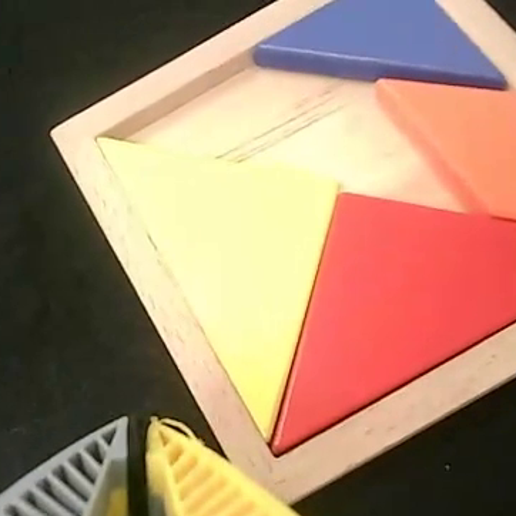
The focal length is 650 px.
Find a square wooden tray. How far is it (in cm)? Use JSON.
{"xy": [214, 106], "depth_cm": 18.8}
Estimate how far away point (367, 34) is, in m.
0.18
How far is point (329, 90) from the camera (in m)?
0.18
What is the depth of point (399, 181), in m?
0.17
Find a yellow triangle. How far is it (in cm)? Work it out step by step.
Pixel: (235, 228)
Endpoints: (182, 290), (333, 202)
Size in the image = sqrt((333 - 182)^2 + (290 - 202)^2) = 175 px
True size ≈ 4.6 cm
Depth = focal length * true size / size in the image = 650 * 4.6 / 175 = 17.1 cm
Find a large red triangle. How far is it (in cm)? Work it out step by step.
Pixel: (416, 284)
Endpoints: (368, 197), (457, 353)
Size in the image = sqrt((457 - 368)^2 + (353 - 197)^2) = 180 px
True size ≈ 4.6 cm
Depth = focal length * true size / size in the image = 650 * 4.6 / 180 = 16.6 cm
